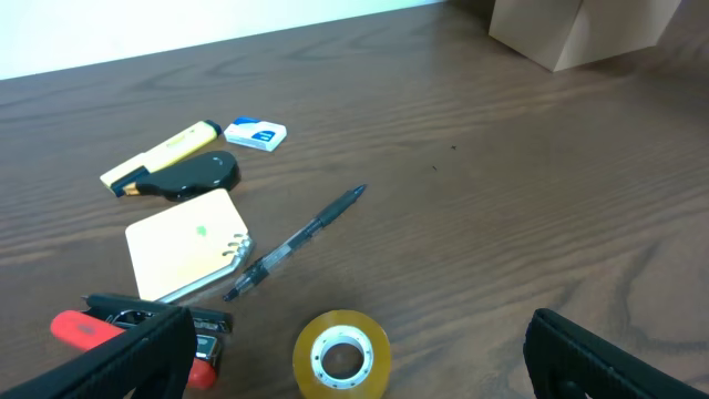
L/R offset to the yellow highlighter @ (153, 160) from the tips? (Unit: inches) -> Around 7in to the left.
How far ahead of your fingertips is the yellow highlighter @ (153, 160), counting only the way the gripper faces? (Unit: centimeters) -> 24cm or so.
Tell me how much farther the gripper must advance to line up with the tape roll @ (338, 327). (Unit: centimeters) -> About 9cm along the axis.
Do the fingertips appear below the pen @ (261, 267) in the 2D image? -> Yes.
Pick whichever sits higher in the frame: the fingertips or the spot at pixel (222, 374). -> The fingertips are higher in the frame.
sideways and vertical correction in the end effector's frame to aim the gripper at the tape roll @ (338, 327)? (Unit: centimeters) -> The gripper should go 1cm to the left and 9cm down.
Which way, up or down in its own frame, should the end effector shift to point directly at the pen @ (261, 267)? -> To aim directly at the pen @ (261, 267), the end effector must shift, in its own frame, down.
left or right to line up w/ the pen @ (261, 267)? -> Left, as far as I can tell.
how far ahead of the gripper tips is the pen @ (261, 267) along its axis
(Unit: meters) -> The pen @ (261, 267) is 0.14m ahead.
